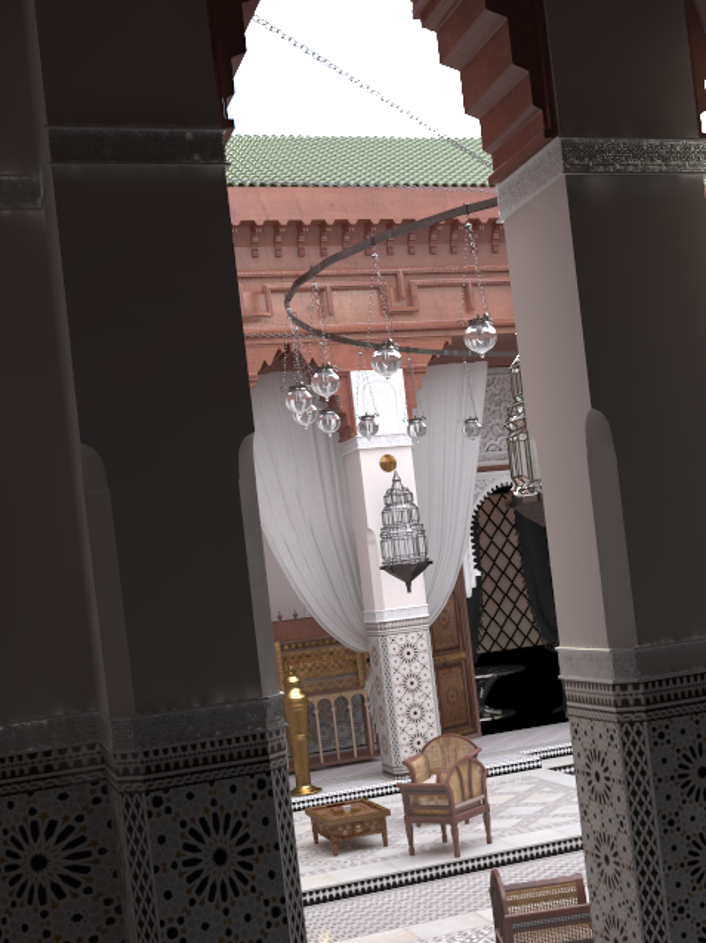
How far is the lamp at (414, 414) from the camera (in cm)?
504.7
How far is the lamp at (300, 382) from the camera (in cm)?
387.1
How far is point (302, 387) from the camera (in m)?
4.142
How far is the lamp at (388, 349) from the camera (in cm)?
333.5
